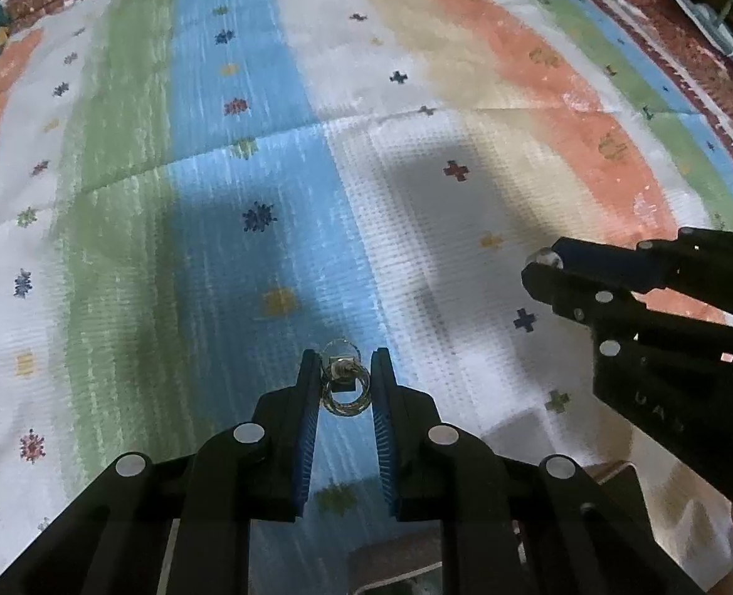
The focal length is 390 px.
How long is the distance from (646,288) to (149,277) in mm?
268

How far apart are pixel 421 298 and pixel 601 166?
0.744ft

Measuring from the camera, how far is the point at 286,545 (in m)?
0.17

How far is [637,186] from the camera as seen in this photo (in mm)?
293

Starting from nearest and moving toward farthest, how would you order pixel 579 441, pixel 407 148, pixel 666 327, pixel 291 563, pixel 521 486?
pixel 521 486 < pixel 666 327 < pixel 291 563 < pixel 579 441 < pixel 407 148

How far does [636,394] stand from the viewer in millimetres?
84

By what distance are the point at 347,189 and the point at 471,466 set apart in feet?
0.69

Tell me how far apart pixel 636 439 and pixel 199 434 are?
276mm

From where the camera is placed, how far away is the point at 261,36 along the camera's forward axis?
1.006 feet

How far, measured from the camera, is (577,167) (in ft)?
0.94

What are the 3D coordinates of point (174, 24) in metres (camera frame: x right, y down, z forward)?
(-0.211, -0.302, 0.309)

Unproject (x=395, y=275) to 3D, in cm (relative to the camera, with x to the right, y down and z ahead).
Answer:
(1.8, -1.3, 23.3)

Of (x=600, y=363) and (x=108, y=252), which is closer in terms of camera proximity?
(x=600, y=363)

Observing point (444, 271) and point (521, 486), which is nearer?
point (521, 486)

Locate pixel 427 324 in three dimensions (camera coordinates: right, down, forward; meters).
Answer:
(0.036, 0.016, 0.226)

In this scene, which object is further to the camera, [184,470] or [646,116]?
[646,116]

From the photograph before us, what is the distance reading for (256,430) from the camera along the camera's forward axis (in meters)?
0.08

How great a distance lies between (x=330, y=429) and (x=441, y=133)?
22.5 centimetres

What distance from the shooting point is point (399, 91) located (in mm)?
289

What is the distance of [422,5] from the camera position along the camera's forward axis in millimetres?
356

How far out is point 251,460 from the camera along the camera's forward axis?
0.07 meters

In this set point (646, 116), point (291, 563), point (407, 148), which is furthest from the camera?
point (646, 116)

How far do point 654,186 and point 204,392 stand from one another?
427 mm
